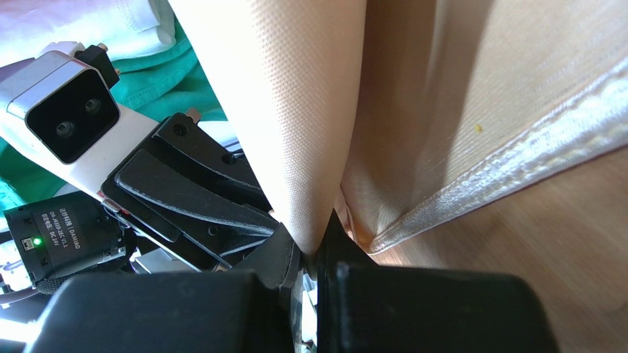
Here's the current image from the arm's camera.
Straight-line distance, the surface at (61, 262) to the cloth at (295, 95): 8 inches.
Of the surface at (176, 236) and the surface at (293, 42), the one sitting further away is the surface at (176, 236).
Looking through the camera, the cloth at (295, 95) is about 3 inches away.
